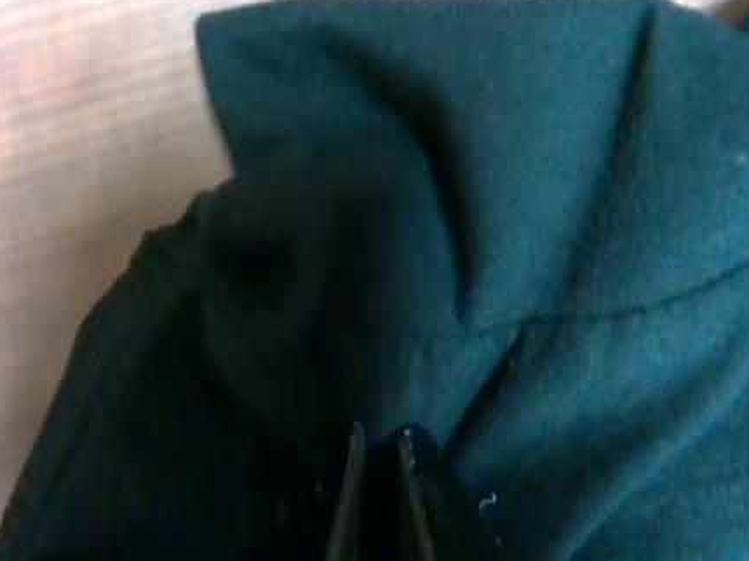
To reach the dark fabric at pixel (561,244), the hand has to go right.
Depth-wise, along the approach, the dark fabric lies in front of the fingers by 23 millimeters.
